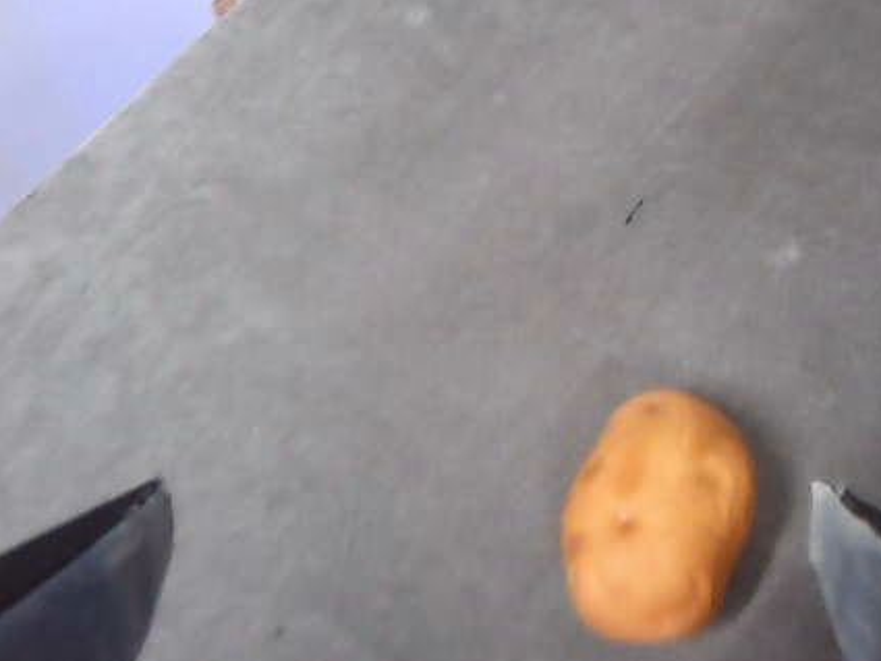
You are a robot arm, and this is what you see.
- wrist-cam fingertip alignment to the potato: right by 2.0 in and down by 3.8 in
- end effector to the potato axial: 5.9 in
